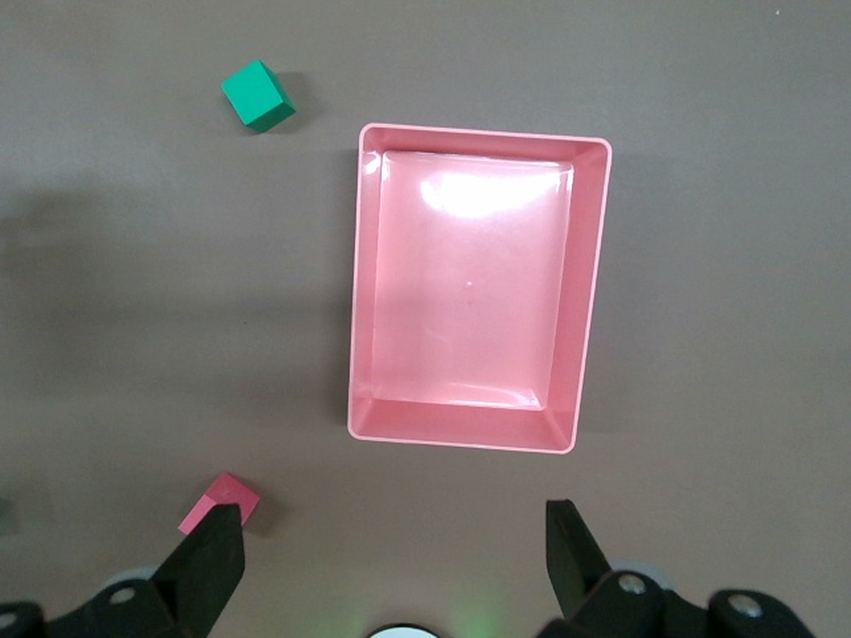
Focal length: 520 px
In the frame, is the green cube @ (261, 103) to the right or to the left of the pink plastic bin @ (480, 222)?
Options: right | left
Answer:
left
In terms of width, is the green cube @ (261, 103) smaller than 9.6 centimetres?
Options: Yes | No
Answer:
Yes
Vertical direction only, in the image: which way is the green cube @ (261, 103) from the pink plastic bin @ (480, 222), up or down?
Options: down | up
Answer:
up
